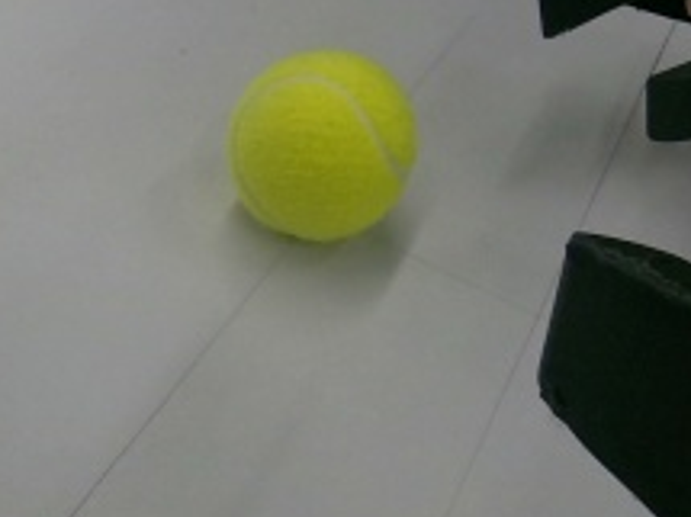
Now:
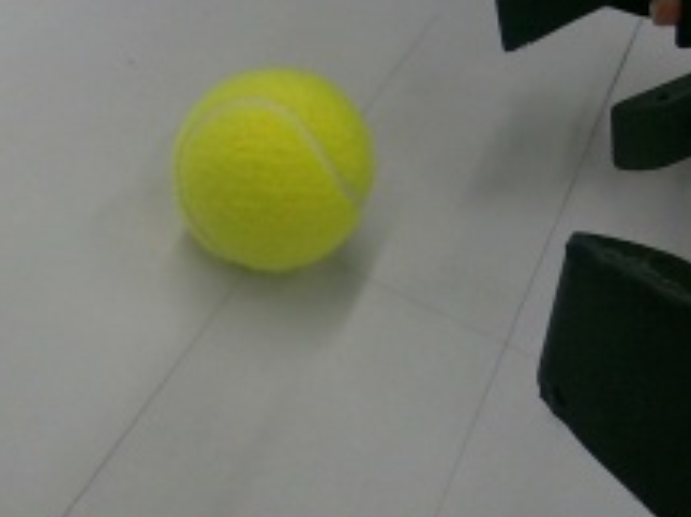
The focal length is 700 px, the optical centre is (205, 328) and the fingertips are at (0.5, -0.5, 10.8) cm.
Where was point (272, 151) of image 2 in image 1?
[324, 123]
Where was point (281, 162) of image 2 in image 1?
[332, 133]
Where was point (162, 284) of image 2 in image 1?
[209, 254]
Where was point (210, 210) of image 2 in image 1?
[263, 179]
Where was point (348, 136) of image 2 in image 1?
[395, 112]
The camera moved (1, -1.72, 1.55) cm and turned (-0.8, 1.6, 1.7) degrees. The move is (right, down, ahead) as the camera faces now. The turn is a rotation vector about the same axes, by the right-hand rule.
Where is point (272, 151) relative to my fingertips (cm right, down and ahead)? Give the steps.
Match in image 1: (324, 123)
Lens distortion: small
Without the rotation = (324, 123) rotated by (0.8, -1.6, -1.7) degrees = (298, 110)
Disparity in y = 110 - 151 = -41 px
Pixels from centre = 110 - 328 = -218 px
Depth = (focal length × move down - pixels from centre × move ahead) / disparity = (700 × (-1.72) - (-218) × 1.55) / (-41) = (-1204 - (-337.9)) / (-41) = -866.1 / (-41) = 21.1 cm
Right of the camera = (x - centre x) × depth / focal length = (272 - 205) × 21.1 / 700 = 2.0 cm
Down from the camera = (y - centre y) × depth / focal length = (151 - 328) × 21.1 / 700 = -5.3 cm
From the fingertips = (right, down, depth) - fingertips = (2.0, -5.3, 21.1) - (0.5, -0.5, 10.8) = (1.5, -4.8, 10.3) cm
Would closing now pinch that exact spot? no
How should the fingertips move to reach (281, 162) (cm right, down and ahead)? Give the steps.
Match in image 1: (332, 133)
Lens distortion: small
Without the rotation = (332, 133) rotated by (0.8, -1.6, -1.7) degrees = (306, 120)
Disparity in y = 120 - 162 = -42 px
Pixels from centre = 120 - 328 = -208 px
Depth = (focal length × move down - pixels from centre × move ahead) / disparity = (700 × (-1.72) - (-208) × 1.55) / (-42) = (-1204 - (-322.4)) / (-42) = -881.6 / (-42) = 21.0 cm
Right of the camera = (x - centre x) × depth / focal length = (281 - 205) × 21.0 / 700 = 2.3 cm
Down from the camera = (y - centre y) × depth / focal length = (162 - 328) × 21.0 / 700 = -5.0 cm
From the fingertips = (right, down, depth) - fingertips = (2.3, -5.0, 21.0) - (0.5, -0.5, 10.8) = (1.8, -4.5, 10.2) cm
Would closing now pinch that exact spot? no
